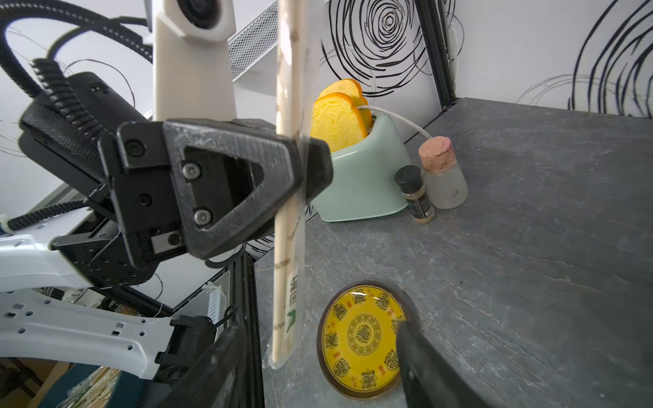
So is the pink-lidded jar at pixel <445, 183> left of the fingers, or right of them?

Right, I think.

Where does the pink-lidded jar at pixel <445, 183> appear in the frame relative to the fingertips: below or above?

In the frame, the pink-lidded jar at pixel <445, 183> is above the fingertips.

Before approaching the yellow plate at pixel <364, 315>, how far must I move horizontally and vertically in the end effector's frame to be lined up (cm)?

Go 6.8 cm right and 22.3 cm down.

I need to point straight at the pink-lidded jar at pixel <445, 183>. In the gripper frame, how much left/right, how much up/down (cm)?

Move 20.6 cm right and 5.4 cm down.

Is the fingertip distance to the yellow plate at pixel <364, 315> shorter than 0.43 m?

yes

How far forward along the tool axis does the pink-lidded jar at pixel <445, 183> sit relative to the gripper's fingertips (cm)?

29.1 cm from the fingertips.

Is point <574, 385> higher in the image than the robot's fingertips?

No.

